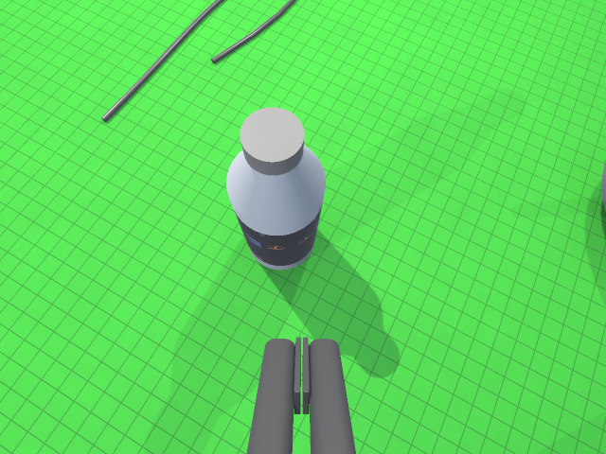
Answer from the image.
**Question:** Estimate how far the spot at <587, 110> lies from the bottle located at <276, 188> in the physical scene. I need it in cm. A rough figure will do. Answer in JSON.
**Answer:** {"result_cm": 37}

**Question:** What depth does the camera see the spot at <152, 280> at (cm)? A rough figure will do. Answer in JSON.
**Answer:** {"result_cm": 30}

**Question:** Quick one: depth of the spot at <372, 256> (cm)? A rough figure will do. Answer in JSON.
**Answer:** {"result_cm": 31}

